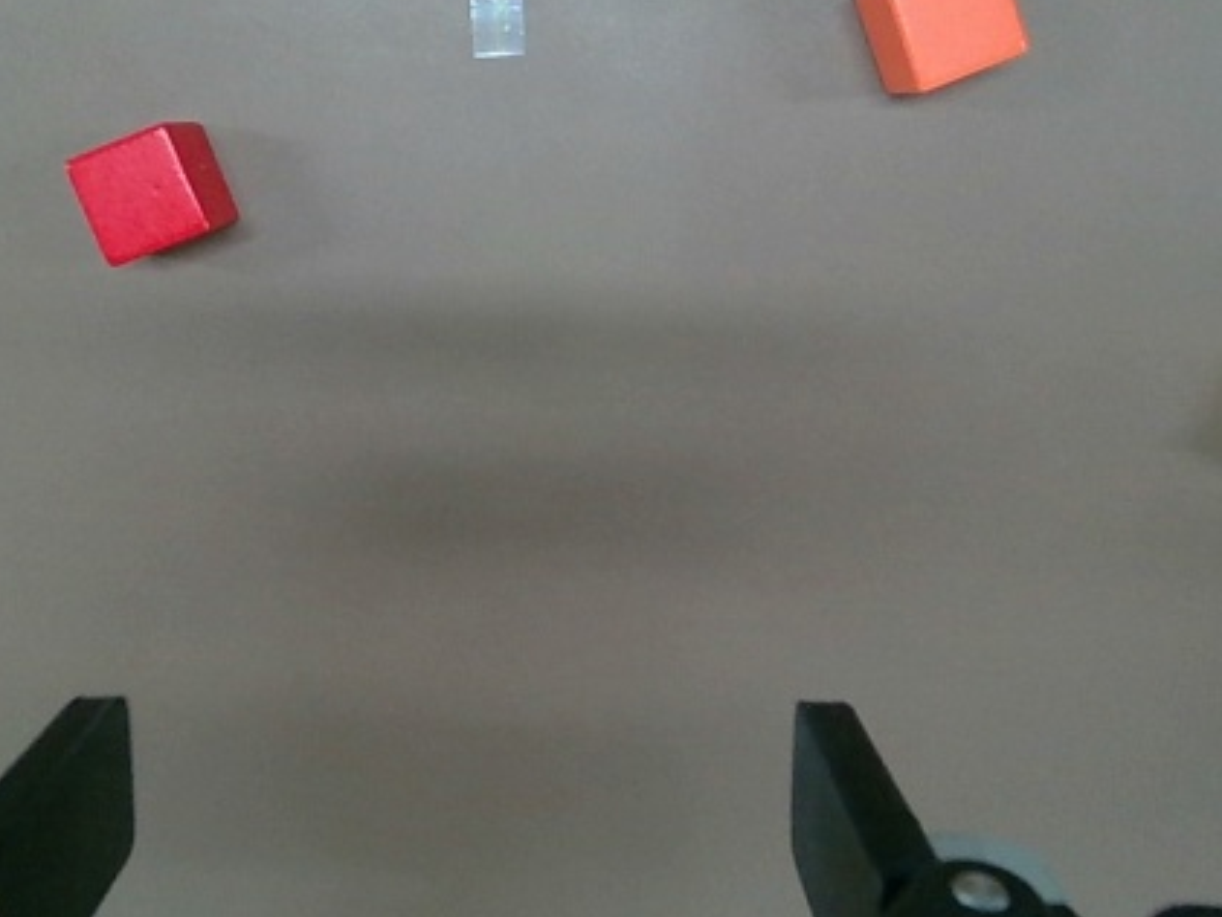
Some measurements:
* **the red block at x=152, y=187 grip opening:** 6 centimetres.
* **camera depth of the orange cube:** 47 centimetres.
